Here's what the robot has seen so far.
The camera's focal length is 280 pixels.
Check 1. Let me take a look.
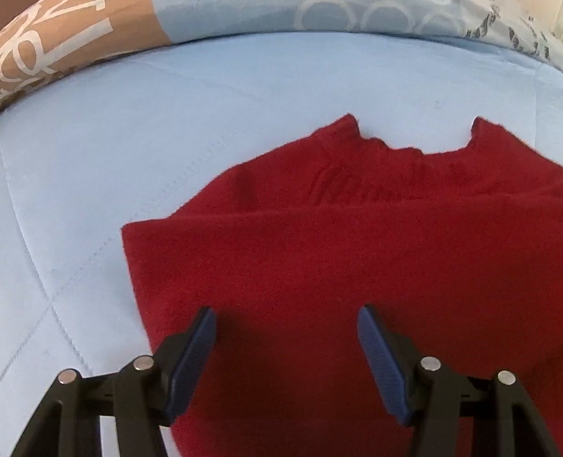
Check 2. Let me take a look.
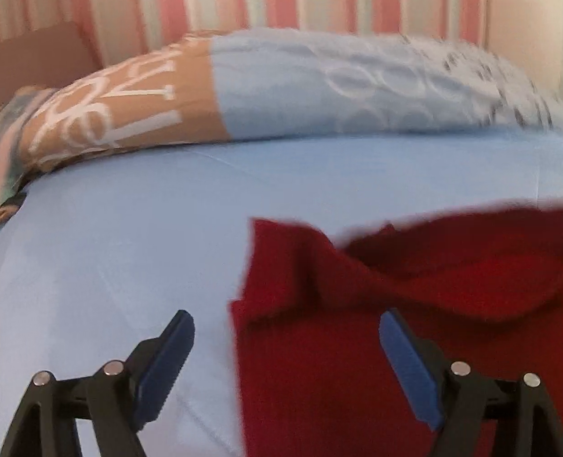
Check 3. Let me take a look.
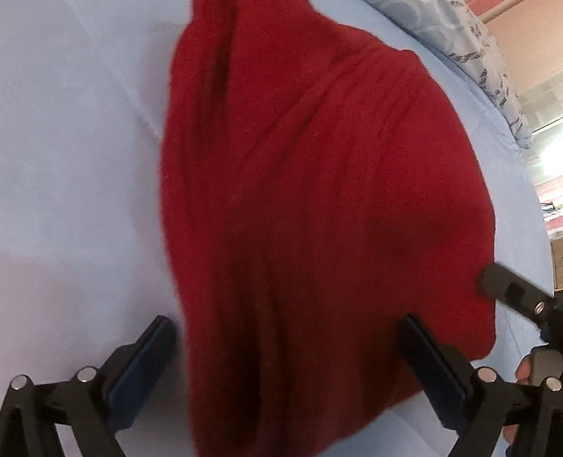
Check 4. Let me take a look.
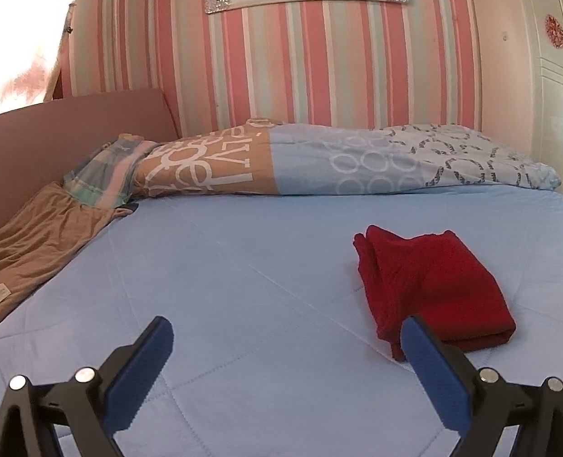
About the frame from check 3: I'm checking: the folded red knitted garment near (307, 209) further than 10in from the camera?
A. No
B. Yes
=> A. No
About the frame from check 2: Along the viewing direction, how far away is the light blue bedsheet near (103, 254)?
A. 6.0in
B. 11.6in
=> B. 11.6in
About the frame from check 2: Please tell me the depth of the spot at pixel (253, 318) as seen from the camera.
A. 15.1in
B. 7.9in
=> B. 7.9in
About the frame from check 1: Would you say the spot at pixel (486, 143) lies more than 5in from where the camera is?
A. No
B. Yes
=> B. Yes
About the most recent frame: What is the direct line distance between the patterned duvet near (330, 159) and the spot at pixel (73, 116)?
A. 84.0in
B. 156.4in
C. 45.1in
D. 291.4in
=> C. 45.1in
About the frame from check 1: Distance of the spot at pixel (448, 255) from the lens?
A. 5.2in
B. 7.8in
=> A. 5.2in
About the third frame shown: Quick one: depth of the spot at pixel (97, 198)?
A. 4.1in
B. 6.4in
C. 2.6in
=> A. 4.1in
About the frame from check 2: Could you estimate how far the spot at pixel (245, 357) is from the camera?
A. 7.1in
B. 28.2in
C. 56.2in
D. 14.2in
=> A. 7.1in
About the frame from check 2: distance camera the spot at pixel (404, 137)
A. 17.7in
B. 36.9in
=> A. 17.7in
